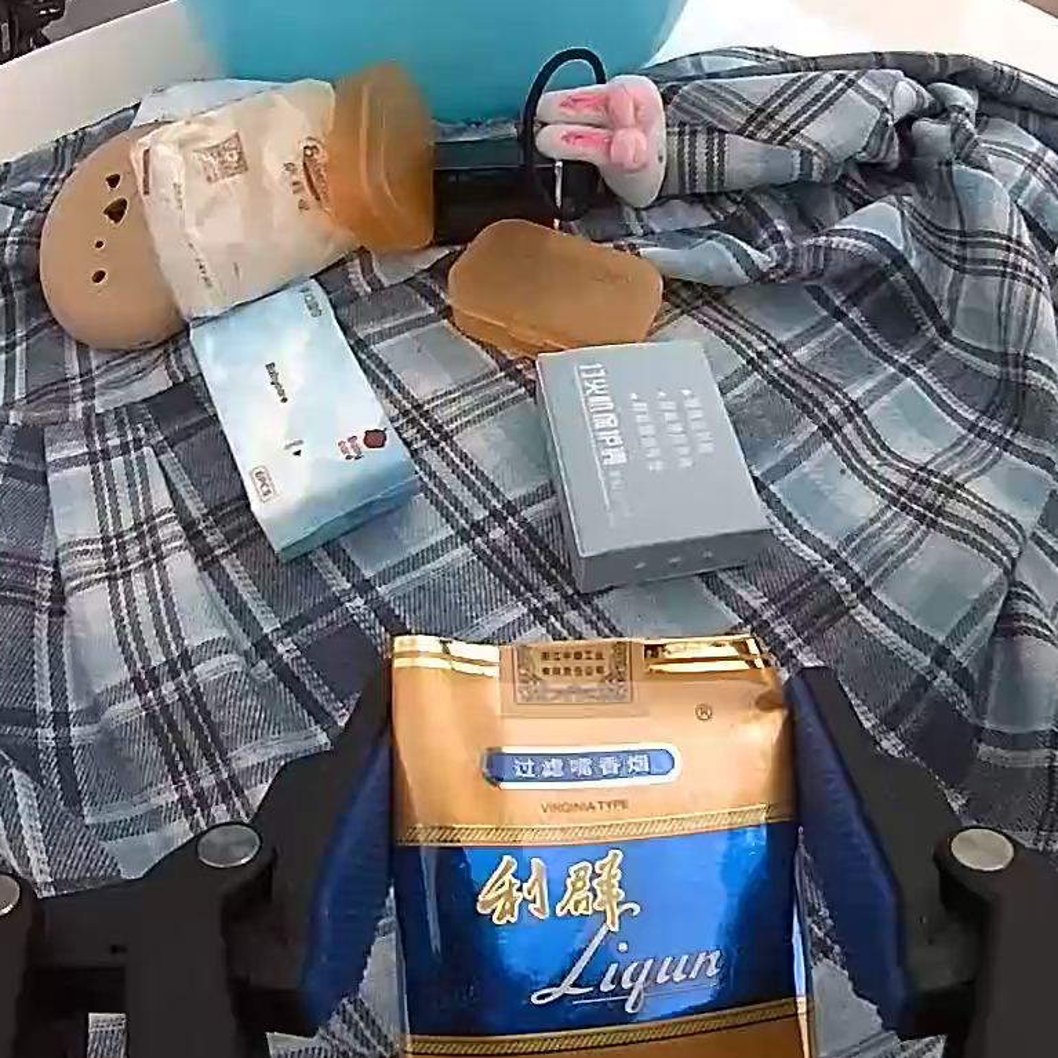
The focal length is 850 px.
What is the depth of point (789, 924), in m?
0.10
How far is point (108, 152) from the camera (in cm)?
24.1
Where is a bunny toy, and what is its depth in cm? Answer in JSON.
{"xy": [607, 134], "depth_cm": 25.7}
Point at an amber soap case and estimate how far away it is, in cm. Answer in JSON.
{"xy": [559, 287], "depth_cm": 24.6}
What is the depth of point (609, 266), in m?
0.25
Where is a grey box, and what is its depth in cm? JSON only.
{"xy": [649, 464], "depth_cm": 20.9}
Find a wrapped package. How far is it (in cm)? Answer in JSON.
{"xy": [232, 208], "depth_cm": 21.0}
